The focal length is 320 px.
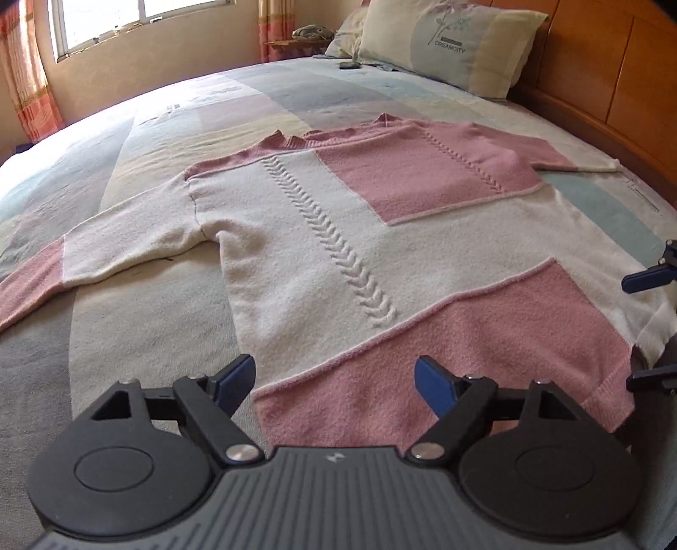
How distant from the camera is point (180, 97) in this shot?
76.8cm

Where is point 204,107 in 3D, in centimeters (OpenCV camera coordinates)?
(-31.8, -43.1, 62.6)

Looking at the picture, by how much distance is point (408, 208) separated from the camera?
30.5cm

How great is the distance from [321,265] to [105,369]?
0.647ft

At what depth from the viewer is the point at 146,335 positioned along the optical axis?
0.21 meters

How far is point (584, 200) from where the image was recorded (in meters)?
0.36

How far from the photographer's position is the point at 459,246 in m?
0.27

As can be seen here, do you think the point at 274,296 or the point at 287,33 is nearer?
the point at 274,296

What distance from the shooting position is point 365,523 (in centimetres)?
4.2

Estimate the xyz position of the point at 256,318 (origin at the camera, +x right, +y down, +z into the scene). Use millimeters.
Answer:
(-57, 24, 222)

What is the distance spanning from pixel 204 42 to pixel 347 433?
2558mm

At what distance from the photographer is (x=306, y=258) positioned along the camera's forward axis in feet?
0.86

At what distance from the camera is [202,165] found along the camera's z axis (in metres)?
0.38

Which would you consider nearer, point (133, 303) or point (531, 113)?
point (133, 303)

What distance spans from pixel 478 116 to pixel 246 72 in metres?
0.94

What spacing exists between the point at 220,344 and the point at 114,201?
11.99 inches

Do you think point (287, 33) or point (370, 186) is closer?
point (370, 186)

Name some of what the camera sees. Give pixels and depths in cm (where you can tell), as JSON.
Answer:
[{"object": "bed", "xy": [148, 140], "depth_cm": 49.9}, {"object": "wooden headboard", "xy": [613, 71]}, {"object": "pillow", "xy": [457, 38], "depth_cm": 65.9}]
